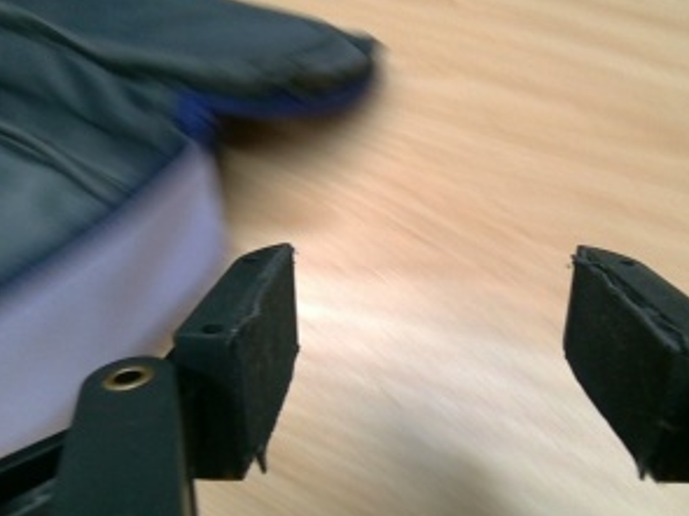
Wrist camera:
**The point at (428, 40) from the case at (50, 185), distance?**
Roughly 17.4 cm in a straight line.

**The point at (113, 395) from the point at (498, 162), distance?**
Roughly 16.8 cm in a straight line.

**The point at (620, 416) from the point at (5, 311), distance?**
Roughly 12.1 cm in a straight line.

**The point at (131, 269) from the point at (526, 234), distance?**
Roughly 12.5 cm in a straight line.

